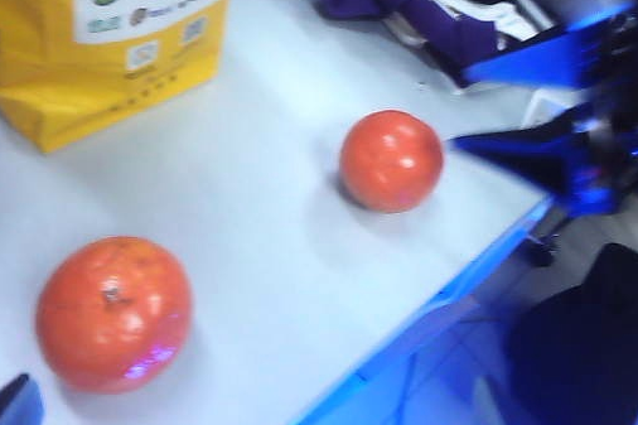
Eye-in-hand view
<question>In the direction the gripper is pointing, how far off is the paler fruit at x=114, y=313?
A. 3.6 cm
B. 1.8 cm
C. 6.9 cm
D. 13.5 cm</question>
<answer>D.</answer>
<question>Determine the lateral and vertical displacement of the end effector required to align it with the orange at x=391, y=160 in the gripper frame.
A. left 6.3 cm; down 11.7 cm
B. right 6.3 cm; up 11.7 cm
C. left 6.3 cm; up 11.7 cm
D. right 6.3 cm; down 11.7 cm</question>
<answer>D.</answer>
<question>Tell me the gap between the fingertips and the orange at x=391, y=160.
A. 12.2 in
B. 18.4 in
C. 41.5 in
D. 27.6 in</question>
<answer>A.</answer>
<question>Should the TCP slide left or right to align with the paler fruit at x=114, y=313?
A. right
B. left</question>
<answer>B.</answer>
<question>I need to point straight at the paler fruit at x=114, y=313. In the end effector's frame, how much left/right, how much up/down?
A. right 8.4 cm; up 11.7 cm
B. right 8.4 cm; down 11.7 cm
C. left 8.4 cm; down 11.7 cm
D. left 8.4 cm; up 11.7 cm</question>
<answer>C.</answer>
